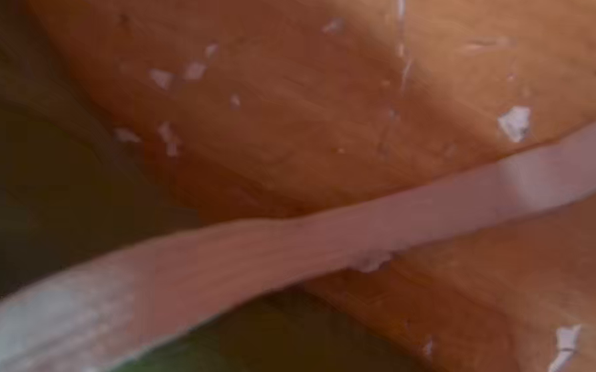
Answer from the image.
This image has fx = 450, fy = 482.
Tell me the distance between the camera and the spot at pixel [493, 168]. Use cm. No need to be exact. Format: JSON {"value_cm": 10}
What's the straight distance from the spot at pixel [284, 153] over to the spot at pixel [427, 63], in cm? No need to be exact. Format: JSON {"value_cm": 4}
If you measured straight from the spot at pixel [580, 159] to the spot at pixel [232, 26] with a ruler, what would you get, in cm? No need to be exact. Format: JSON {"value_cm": 8}
distance from the spot at pixel [201, 26] to the spot at pixel [294, 193], in cm? No need to be exact. Format: JSON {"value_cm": 4}
